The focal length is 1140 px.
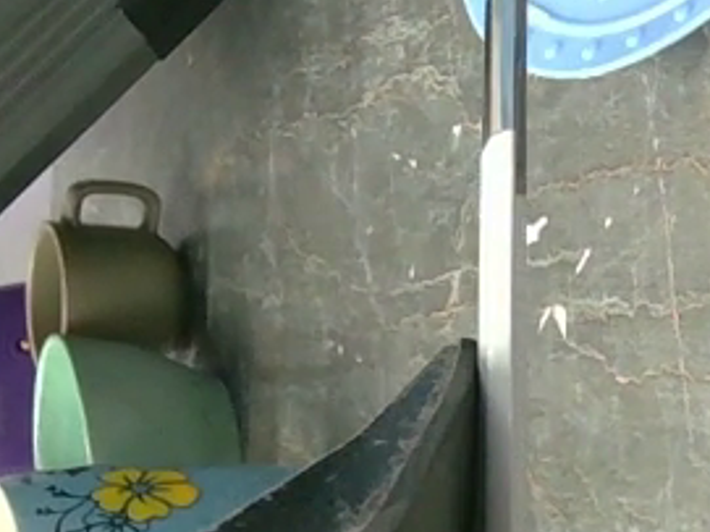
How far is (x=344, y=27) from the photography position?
1.257 ft

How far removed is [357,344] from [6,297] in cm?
32.7

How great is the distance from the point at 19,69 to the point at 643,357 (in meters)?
0.21

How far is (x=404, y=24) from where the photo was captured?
0.35m

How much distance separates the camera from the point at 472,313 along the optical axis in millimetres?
316

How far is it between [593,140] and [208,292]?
26.4cm

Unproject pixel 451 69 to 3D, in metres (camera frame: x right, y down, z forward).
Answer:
(0.028, -0.056, 0.323)

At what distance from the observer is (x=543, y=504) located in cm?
28.7

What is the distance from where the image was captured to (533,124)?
28.8 cm

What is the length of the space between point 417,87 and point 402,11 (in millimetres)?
26

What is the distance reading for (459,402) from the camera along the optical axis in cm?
12.2

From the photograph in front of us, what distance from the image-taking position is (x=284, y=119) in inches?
16.86

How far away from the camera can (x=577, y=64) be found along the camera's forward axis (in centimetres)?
23.3

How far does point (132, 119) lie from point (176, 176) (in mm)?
73

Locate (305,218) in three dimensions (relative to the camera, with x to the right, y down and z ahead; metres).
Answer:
(-0.015, -0.017, 0.414)

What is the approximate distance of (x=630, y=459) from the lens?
256mm

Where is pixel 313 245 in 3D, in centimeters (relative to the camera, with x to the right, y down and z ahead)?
(-1.2, -0.7, 40.9)
